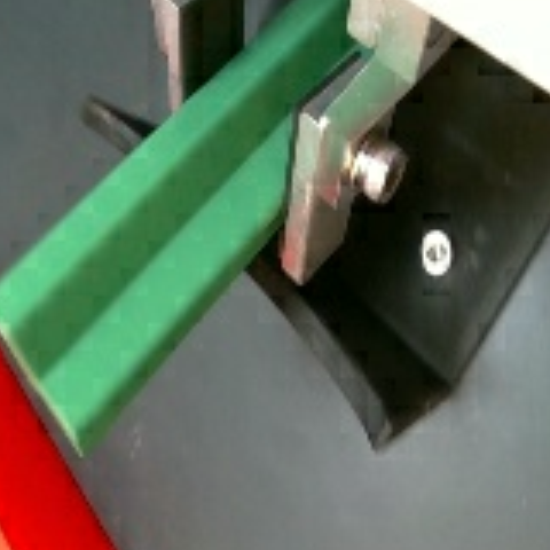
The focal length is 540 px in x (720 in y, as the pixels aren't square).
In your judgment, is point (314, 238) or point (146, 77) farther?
point (146, 77)

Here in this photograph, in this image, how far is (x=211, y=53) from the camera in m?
0.15

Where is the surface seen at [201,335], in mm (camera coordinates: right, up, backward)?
(-33, -20, -237)

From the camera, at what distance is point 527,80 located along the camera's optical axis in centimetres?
17.5

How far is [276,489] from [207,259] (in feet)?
0.38

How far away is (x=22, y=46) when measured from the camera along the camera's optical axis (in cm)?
30.0

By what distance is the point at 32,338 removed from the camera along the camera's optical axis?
10.6 cm

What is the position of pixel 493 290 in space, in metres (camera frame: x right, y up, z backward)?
(0.068, -0.004, -0.177)

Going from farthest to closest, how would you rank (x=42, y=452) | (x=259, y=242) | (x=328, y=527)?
(x=42, y=452) → (x=328, y=527) → (x=259, y=242)

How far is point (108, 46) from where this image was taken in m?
0.27

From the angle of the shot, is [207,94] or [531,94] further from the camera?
[531,94]

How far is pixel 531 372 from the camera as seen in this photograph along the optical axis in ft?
0.58

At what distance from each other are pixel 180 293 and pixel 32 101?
0.22m

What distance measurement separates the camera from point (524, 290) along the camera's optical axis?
7.08 inches

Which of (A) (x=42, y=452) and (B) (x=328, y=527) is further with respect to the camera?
(A) (x=42, y=452)

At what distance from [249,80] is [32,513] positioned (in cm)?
18.9

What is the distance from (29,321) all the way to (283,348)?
12.7 centimetres

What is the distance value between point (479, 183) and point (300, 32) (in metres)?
0.07

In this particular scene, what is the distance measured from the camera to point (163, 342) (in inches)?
4.66

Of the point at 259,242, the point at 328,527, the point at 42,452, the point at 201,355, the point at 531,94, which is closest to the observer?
the point at 259,242

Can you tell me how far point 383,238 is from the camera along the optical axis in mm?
193

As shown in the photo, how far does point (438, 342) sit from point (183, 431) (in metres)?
0.12

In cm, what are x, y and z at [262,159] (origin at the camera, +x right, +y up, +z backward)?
(-0.3, 2.3, -14.4)
